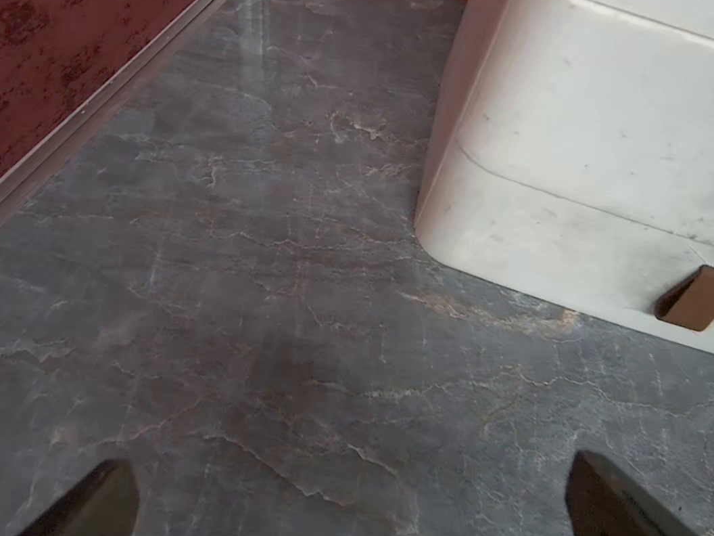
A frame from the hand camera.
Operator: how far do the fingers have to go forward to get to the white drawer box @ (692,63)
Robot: 0.089 metres.
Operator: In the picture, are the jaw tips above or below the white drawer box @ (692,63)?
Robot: Below.
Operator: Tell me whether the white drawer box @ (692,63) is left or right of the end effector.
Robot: Right.
